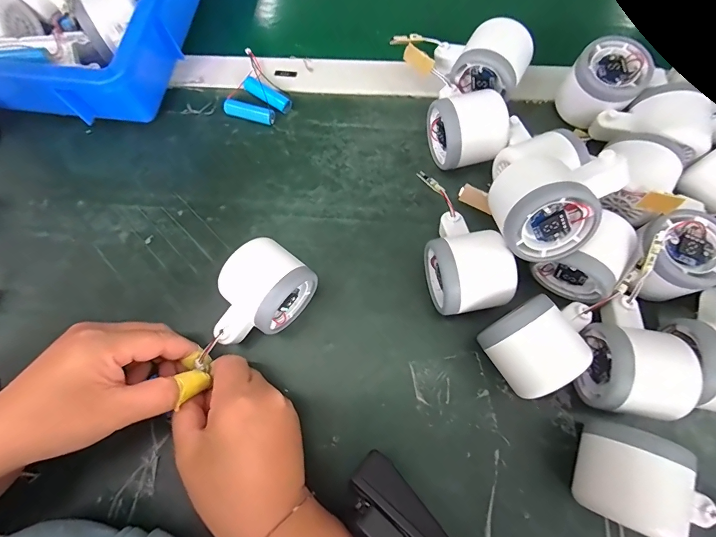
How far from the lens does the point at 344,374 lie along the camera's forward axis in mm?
297

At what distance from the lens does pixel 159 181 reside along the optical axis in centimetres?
35.5

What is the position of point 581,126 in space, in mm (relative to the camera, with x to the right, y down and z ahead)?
(206, -131, 342)

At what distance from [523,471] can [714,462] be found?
13.2cm

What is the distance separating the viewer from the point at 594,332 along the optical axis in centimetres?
26.9

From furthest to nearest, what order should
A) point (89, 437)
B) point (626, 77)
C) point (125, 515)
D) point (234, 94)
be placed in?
point (234, 94)
point (626, 77)
point (125, 515)
point (89, 437)

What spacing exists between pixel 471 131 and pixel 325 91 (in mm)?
168

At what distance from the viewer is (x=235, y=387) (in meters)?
0.237

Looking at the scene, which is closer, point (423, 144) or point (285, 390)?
point (285, 390)

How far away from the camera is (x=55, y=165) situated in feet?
1.187

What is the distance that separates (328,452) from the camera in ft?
0.898

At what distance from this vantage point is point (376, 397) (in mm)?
290

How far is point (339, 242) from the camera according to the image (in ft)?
1.090

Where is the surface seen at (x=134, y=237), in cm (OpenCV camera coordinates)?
(-20.5, -2.9, 34.0)

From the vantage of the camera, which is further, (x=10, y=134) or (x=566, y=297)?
(x=10, y=134)

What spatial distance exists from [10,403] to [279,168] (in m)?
0.258

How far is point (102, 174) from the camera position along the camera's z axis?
0.358m

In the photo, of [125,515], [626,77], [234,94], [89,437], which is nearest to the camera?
[89,437]

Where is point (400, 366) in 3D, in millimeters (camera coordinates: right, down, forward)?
(34, 78, 296)

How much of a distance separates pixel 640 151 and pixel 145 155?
429mm

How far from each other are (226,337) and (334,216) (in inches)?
5.49

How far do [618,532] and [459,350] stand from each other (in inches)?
6.16

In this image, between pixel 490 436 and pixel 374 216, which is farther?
pixel 374 216
